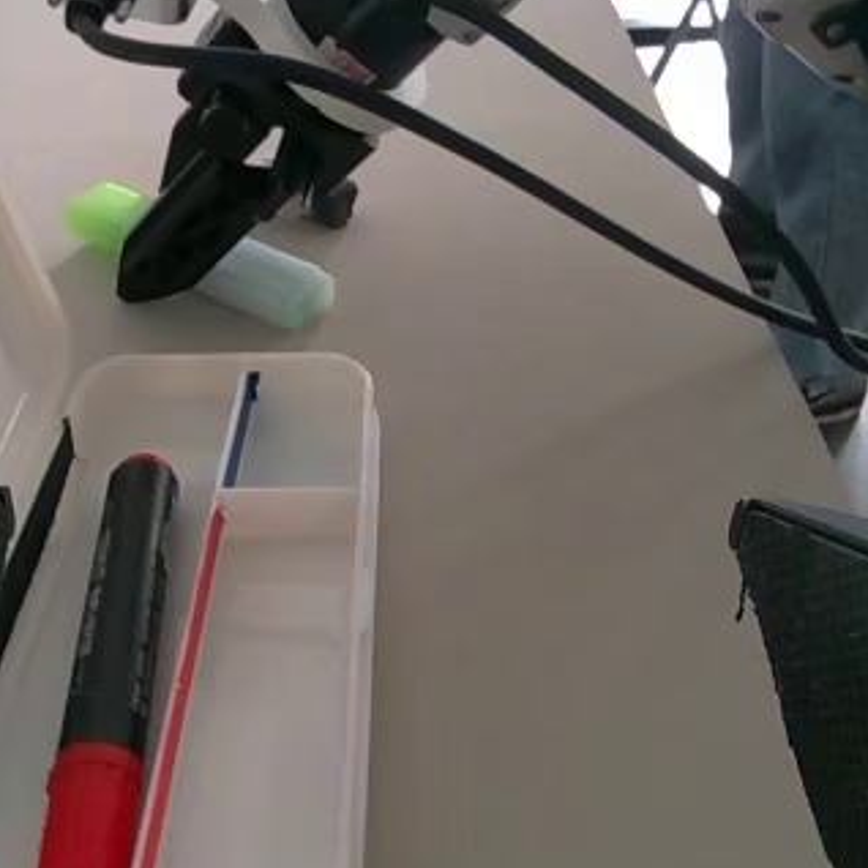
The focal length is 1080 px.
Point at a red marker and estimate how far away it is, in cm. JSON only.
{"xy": [94, 784], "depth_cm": 19.8}
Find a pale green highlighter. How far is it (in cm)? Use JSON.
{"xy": [263, 282], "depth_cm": 34.4}
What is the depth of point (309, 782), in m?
0.206
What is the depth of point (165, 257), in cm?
34.5
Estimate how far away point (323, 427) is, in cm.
29.3
